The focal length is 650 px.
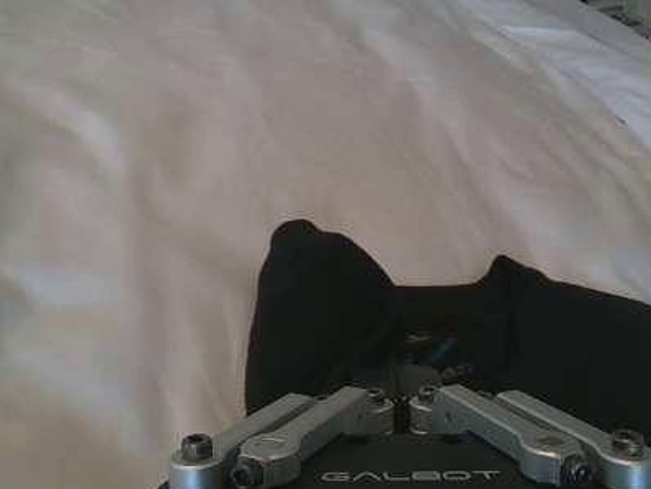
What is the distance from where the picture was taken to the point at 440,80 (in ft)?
1.993

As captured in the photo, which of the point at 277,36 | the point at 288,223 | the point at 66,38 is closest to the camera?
the point at 288,223

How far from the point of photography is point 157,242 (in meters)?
0.265

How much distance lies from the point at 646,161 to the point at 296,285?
22.82 inches

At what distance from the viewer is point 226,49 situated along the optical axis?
47.1 cm

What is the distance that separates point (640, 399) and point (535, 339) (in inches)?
2.24

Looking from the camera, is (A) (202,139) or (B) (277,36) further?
(B) (277,36)

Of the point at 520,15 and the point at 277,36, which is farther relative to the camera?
the point at 520,15

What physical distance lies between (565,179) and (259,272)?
1.106 ft

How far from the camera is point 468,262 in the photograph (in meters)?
0.354

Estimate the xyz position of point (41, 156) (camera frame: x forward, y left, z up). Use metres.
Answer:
(0.277, 0.119, 0.037)

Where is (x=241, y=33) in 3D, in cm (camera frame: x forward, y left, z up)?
(51.4, 6.7, 16.8)

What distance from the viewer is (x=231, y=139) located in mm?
358

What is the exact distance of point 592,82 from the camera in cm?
87.6

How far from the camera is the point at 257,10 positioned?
58.7 centimetres

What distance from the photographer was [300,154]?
37.6 centimetres

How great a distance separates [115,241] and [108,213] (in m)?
0.017

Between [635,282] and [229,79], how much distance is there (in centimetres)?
30.2

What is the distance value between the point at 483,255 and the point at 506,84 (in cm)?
39.1

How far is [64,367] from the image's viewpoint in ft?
0.666

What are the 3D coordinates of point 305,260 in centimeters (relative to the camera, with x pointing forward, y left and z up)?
(27.3, 0.8, -0.7)

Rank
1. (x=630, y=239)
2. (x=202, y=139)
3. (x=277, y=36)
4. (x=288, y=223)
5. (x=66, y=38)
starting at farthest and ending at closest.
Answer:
(x=277, y=36) > (x=630, y=239) > (x=66, y=38) > (x=202, y=139) > (x=288, y=223)

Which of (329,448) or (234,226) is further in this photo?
(234,226)
